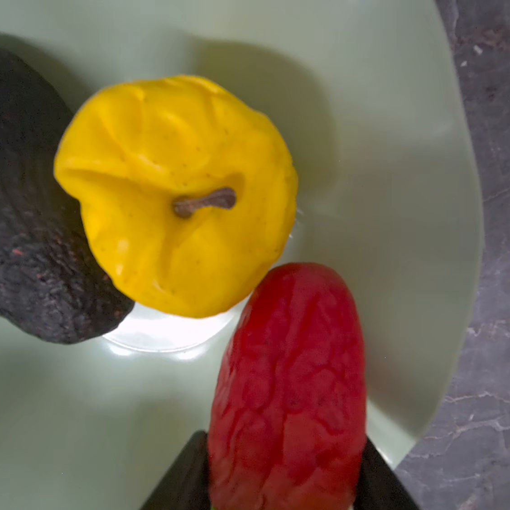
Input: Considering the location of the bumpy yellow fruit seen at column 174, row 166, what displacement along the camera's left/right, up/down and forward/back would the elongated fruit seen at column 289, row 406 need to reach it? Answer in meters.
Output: left by 0.028, then up by 0.054, then forward by 0.002
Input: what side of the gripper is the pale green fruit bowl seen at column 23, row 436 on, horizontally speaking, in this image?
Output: left
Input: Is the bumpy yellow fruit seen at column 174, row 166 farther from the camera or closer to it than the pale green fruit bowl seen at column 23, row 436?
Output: closer
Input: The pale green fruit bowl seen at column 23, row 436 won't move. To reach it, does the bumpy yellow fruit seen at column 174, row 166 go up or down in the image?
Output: down
